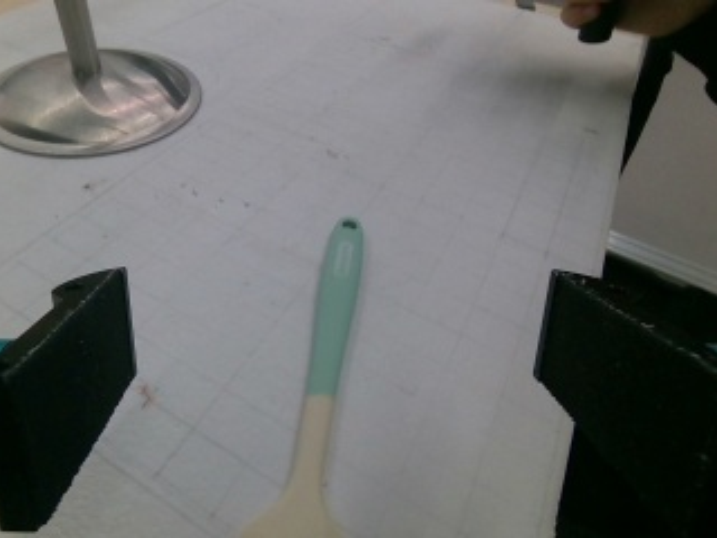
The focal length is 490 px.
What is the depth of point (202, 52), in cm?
39.9
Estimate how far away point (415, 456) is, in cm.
17.6
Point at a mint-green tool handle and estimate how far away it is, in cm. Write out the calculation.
Pixel: (341, 270)
Endpoints: (315, 303), (353, 310)
Span in pixels = √((353 - 315)² + (310 - 303)²) = 39 px
Physical span ≈ 1.7 cm
Distance = focal length · physical span / span in pixels = 490 · 1.7 / 39 = 21.4 cm
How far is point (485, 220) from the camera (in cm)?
27.3
